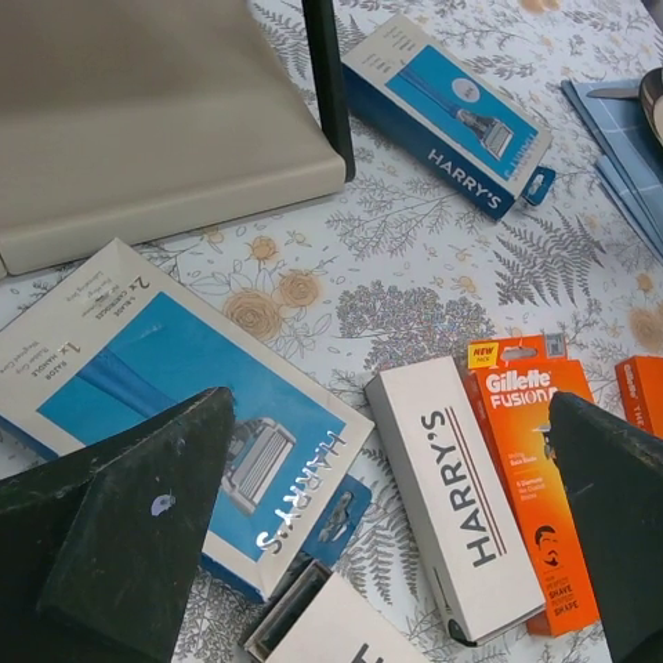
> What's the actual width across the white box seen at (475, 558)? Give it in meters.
about 0.061 meters
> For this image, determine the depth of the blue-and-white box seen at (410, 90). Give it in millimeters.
about 464 millimeters
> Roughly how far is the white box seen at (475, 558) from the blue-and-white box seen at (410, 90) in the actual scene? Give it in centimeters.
about 37.4 centimeters
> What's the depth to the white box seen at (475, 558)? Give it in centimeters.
about 31.7 centimeters
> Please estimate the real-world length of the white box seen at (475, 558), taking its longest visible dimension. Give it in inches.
about 6.5 inches
